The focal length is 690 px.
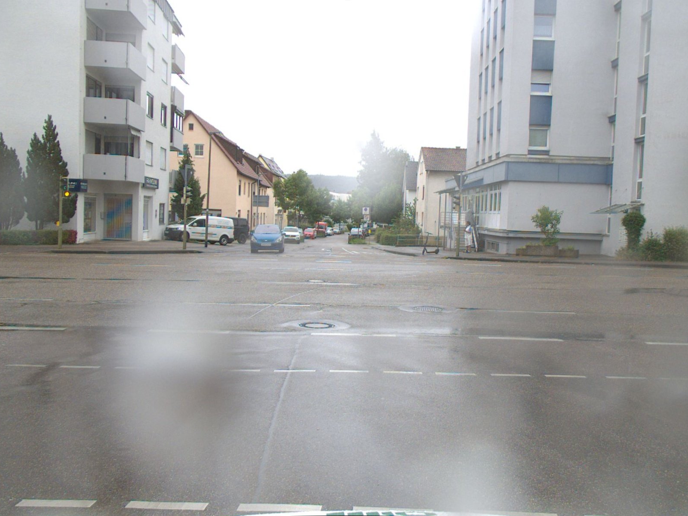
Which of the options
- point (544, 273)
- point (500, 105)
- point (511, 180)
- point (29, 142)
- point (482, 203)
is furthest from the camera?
point (482, 203)

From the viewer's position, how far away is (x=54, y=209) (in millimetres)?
32694

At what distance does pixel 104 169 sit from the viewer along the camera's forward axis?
1404 inches

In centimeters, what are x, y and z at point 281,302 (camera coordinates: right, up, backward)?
(-147, -100, -1641)

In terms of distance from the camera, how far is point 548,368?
9360 mm

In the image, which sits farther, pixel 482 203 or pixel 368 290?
pixel 482 203

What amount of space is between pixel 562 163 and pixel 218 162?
3720cm

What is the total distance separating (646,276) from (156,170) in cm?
3019

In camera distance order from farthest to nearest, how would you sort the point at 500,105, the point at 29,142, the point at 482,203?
the point at 482,203 > the point at 500,105 > the point at 29,142

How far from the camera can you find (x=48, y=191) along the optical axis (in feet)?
107

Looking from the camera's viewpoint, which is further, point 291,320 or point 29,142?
point 29,142

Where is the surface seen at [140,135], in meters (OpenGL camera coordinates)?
(-11.36, 6.49, -38.70)

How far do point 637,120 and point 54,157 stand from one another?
2807 centimetres

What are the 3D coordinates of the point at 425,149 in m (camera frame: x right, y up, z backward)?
(9.18, 11.61, -77.69)

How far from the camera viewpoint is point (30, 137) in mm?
34635

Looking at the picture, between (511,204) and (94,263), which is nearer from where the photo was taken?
(94,263)

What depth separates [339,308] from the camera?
1552cm

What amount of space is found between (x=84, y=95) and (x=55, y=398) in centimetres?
3128

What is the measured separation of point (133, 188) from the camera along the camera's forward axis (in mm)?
39469

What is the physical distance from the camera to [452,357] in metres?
10.2

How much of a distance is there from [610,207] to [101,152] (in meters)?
28.0

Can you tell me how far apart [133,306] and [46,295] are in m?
3.25

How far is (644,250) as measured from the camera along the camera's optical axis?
101 feet
